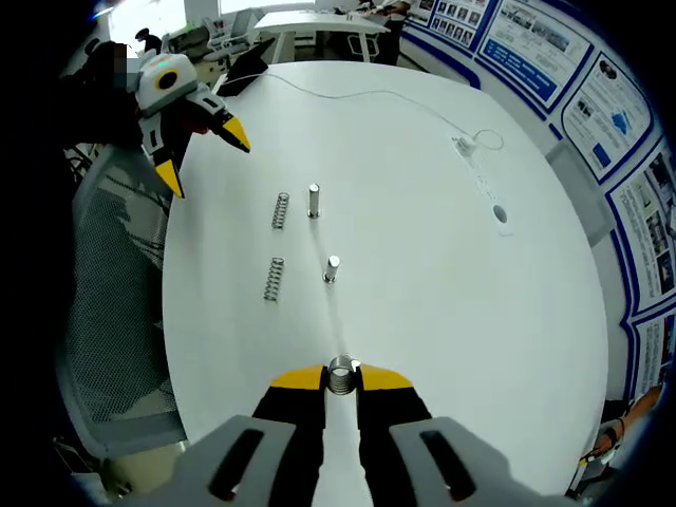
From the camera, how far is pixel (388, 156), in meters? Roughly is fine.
About 0.36 m

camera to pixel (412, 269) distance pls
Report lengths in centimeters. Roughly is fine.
About 29 cm

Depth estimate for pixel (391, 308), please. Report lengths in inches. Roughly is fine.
About 10 in

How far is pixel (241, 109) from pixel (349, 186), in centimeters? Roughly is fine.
About 34 cm

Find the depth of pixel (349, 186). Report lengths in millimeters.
About 325 mm

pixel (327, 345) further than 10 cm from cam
Yes

